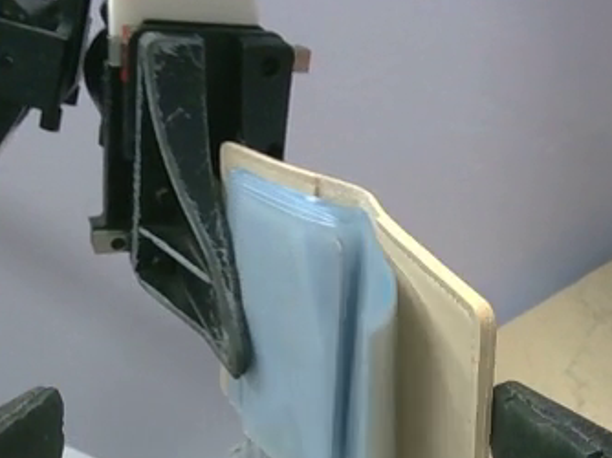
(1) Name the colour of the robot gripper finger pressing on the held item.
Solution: The gripper finger is black.
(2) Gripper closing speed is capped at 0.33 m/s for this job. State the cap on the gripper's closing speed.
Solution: 0.33 m/s
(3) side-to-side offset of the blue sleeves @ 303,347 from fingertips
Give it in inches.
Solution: 0.3 in right
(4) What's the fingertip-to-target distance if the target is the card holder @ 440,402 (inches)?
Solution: 1.4 in
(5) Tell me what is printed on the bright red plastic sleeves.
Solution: The plastic sleeves are blue, not red.
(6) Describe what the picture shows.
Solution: A black robot gripper holds an open beige wallet-like item with translucent blue plastic sleeves, in front of a plain pale wall.
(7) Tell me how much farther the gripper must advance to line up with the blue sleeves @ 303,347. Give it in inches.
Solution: 1.7 in
